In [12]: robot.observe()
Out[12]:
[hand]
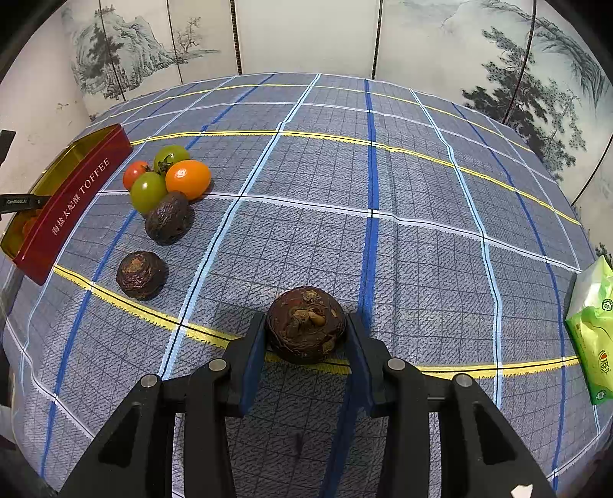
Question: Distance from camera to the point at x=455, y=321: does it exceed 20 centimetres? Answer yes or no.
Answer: No

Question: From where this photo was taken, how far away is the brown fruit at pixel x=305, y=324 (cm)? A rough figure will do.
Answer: Around 10 centimetres

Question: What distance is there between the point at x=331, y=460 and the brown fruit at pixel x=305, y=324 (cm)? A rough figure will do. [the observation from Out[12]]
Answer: Around 8 centimetres

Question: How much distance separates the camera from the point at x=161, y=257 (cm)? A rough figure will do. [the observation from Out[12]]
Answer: Around 15 centimetres

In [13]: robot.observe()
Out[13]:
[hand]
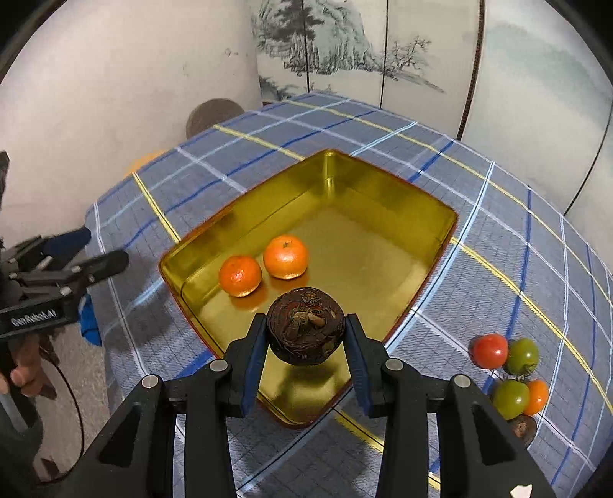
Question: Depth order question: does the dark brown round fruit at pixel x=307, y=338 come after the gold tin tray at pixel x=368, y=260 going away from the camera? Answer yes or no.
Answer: No

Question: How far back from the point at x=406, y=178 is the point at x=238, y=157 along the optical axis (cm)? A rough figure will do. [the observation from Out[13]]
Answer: Around 5 centimetres

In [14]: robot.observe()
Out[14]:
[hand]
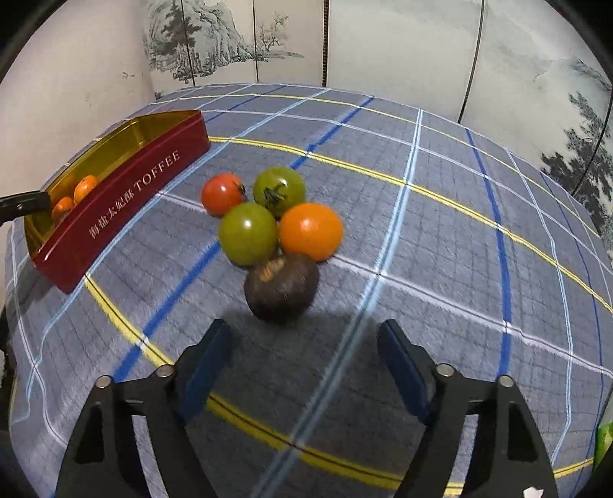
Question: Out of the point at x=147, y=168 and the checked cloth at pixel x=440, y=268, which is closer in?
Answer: The checked cloth at pixel x=440, y=268

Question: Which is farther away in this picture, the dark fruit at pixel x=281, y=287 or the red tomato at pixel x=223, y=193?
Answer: The red tomato

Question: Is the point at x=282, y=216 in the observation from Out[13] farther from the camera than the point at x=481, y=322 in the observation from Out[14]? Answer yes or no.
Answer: Yes

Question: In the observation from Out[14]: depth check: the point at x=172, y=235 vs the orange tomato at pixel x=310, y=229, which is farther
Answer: The point at x=172, y=235

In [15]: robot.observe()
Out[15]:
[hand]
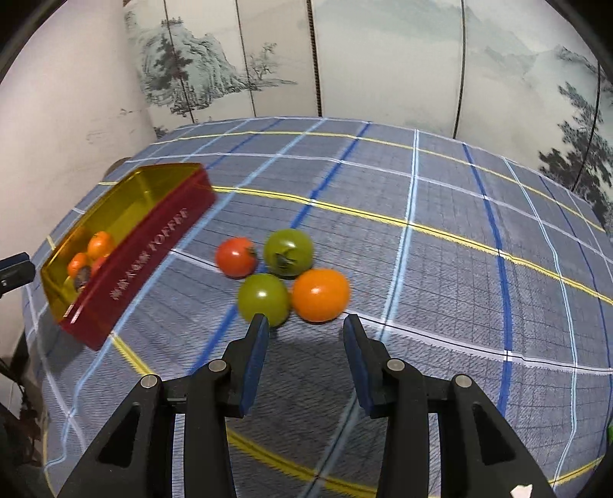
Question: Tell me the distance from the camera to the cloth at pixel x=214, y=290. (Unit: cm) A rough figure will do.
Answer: Around 18 centimetres

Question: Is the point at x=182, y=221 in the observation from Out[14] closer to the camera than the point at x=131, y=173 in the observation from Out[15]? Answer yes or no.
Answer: Yes

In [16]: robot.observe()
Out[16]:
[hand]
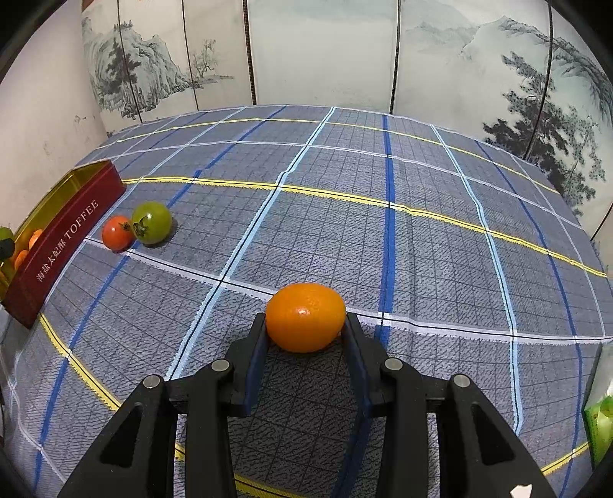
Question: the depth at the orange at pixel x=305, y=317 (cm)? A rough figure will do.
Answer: Around 10 centimetres

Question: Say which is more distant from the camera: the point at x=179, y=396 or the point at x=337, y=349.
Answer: The point at x=337, y=349

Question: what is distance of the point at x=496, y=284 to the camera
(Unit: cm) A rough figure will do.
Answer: Around 14 centimetres

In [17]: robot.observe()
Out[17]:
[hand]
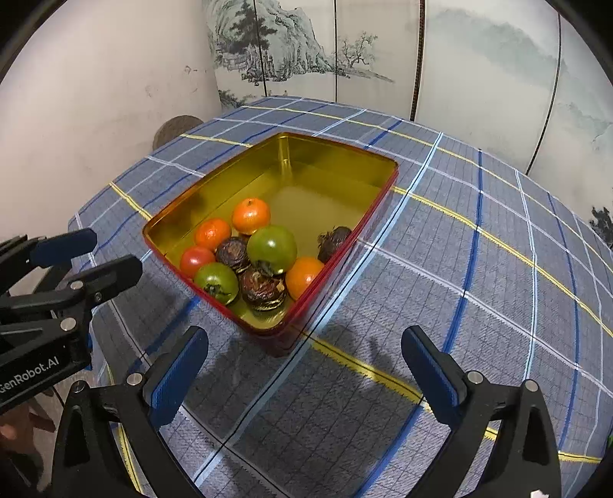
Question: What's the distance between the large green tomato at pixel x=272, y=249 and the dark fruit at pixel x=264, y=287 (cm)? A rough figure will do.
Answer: Around 3 centimetres

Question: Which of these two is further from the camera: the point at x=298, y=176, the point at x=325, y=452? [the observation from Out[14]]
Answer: The point at x=298, y=176

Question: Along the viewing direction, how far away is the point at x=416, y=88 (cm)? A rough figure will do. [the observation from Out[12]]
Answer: Around 58 centimetres

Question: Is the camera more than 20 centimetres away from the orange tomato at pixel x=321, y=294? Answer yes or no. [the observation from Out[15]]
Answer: No

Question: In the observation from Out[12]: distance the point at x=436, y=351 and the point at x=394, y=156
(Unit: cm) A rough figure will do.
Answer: Around 19 centimetres

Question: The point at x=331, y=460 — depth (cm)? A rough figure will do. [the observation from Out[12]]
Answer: Around 9 centimetres

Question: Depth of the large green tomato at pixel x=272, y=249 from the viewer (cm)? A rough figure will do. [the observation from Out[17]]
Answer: Around 16 centimetres

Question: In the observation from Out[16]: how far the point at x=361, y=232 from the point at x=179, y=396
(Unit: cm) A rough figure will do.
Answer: Around 16 centimetres

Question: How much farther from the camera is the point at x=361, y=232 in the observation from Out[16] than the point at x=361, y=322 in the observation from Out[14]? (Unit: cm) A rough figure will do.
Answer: 5 centimetres

